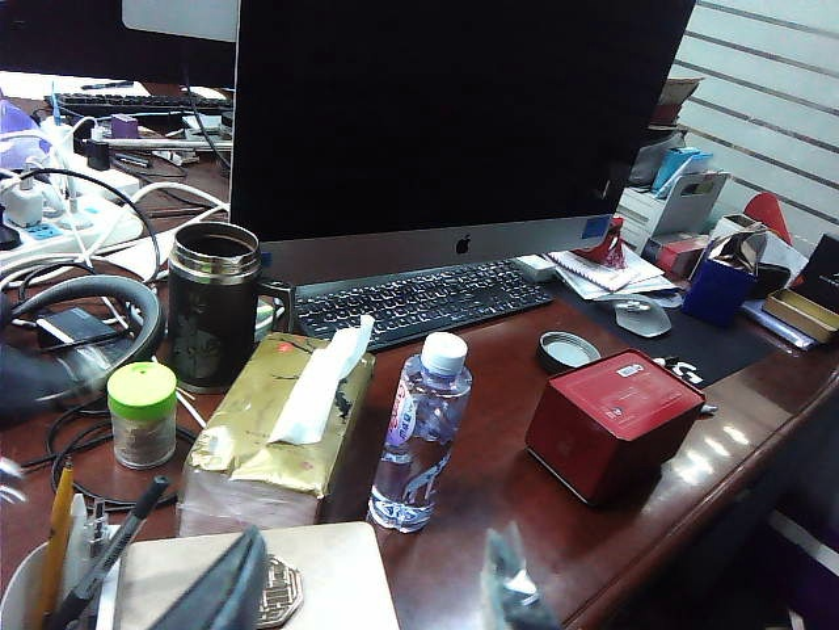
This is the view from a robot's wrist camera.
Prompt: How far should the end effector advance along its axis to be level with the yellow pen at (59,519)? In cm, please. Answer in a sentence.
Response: In the gripper's forward direction, the gap from the tips to the yellow pen at (59,519) measures 15.2 cm.

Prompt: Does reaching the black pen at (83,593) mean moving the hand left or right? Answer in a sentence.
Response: In this image, the black pen at (83,593) sits on the gripper's left.

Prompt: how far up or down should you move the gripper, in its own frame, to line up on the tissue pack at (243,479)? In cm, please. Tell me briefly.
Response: You'd move 23.8 cm down.

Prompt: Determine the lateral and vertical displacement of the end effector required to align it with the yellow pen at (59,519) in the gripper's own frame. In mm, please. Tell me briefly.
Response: Shift 193 mm to the left and 183 mm down.

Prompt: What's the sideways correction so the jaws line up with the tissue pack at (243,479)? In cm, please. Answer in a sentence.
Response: Laterally, the tissue pack at (243,479) lies away from the gripper tips by 12.5 cm to the left.

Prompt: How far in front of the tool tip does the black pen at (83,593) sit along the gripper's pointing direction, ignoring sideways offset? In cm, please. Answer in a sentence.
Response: Looking down the gripper's axis, the fingertips are behind the black pen at (83,593) by 12.3 cm.

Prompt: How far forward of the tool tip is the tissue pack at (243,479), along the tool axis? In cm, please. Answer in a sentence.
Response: Moving straight along its axis, the tool tip reaches the level of the tissue pack at (243,479) after 23.2 cm.

